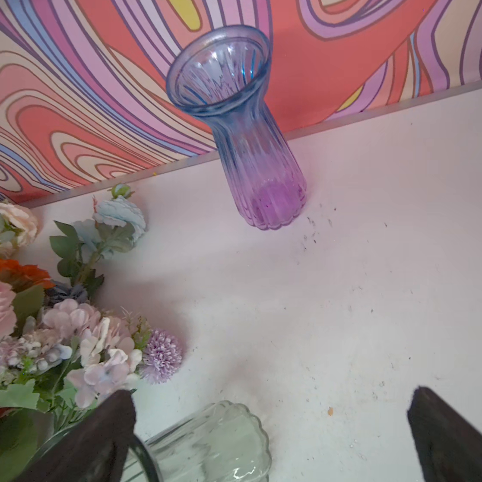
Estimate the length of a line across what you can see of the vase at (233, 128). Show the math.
Actual size ≈ 22.6 cm
Edges: (209, 32), (259, 228)
Size in the image = √((259 − 209)² + (228 − 32)²) = 202 px
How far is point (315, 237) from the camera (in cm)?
41.0
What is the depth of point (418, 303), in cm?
34.3
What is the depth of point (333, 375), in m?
0.334
